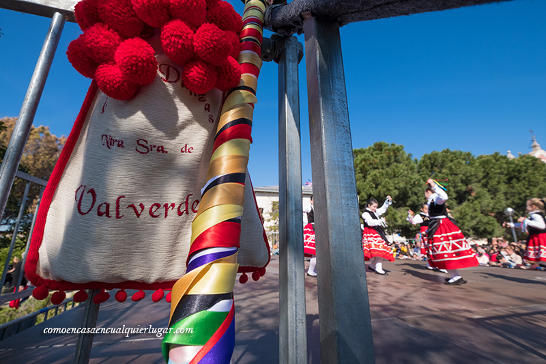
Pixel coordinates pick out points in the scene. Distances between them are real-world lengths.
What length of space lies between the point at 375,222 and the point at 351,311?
5.15m

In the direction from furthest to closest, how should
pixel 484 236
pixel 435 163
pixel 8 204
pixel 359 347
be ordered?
pixel 435 163, pixel 484 236, pixel 8 204, pixel 359 347

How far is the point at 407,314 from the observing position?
7.06 ft

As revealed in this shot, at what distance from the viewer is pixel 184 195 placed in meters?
0.82

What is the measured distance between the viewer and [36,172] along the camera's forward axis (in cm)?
1174

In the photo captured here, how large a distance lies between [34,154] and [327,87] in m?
17.4

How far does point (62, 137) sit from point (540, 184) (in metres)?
32.6

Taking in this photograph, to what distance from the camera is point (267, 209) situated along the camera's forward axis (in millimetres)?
20656

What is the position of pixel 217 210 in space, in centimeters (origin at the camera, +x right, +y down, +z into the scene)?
(-14, 7, 59)

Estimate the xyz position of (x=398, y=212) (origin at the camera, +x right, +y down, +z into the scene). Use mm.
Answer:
(8002, 1919, 15102)

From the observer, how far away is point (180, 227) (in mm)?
803

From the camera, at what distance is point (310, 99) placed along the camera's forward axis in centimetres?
62

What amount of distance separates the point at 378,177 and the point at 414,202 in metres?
2.99

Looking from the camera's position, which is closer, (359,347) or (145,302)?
(359,347)

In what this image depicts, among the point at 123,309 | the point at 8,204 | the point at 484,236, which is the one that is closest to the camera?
the point at 123,309

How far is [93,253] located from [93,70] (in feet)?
2.02

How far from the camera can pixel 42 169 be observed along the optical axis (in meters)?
12.0

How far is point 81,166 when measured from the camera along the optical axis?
76cm

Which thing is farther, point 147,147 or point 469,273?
point 469,273

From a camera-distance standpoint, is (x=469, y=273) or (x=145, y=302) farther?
(x=469, y=273)

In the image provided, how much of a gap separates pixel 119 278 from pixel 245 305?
1.91 metres

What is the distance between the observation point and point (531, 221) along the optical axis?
16.0ft

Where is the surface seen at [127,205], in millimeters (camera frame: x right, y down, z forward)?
(-458, 75, 746)
